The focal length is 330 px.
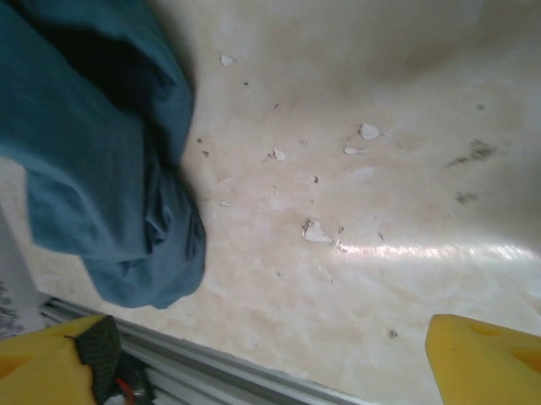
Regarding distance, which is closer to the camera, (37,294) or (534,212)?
(534,212)

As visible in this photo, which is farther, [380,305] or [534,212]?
[380,305]

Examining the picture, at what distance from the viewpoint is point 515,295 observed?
4.71 inches

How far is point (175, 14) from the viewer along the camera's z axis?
0.176 metres

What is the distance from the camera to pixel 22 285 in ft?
2.090

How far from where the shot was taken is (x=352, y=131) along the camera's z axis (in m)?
0.137

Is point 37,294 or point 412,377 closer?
point 412,377

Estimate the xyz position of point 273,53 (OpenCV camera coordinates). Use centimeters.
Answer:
(0.1, -6.8, 14.8)

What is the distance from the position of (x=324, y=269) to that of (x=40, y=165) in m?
0.139

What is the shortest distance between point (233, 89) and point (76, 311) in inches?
19.70

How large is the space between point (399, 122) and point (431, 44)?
1.09 inches

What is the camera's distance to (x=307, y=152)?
6.06 inches

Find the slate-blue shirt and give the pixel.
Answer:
(93, 152)

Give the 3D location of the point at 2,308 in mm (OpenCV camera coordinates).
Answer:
(-502, 192, 617)

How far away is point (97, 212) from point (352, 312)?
13.9cm

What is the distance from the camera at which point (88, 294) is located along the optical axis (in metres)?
0.428

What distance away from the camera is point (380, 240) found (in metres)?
0.146

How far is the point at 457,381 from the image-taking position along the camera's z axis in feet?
0.262
